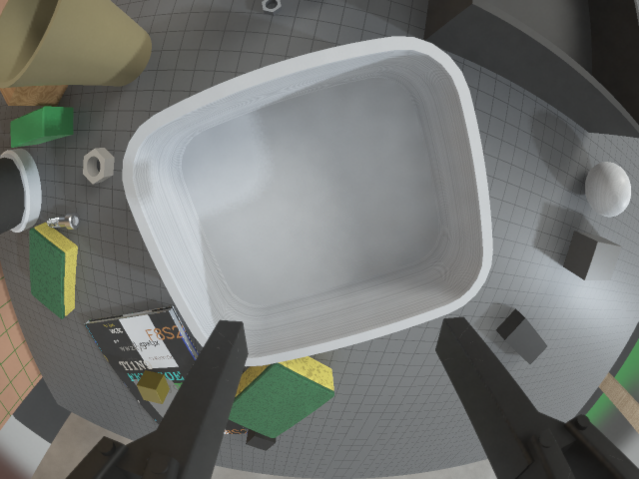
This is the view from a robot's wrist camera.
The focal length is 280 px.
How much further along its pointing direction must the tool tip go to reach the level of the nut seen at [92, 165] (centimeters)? about 10.3 centimeters
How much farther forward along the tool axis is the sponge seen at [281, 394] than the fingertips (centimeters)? about 8.2 centimeters
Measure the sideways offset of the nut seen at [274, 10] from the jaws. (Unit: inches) left 1.6 inches
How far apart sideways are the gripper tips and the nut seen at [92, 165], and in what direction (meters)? left 0.200 meters
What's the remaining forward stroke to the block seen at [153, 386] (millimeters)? about 84 millimeters
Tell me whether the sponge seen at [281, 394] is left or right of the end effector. left
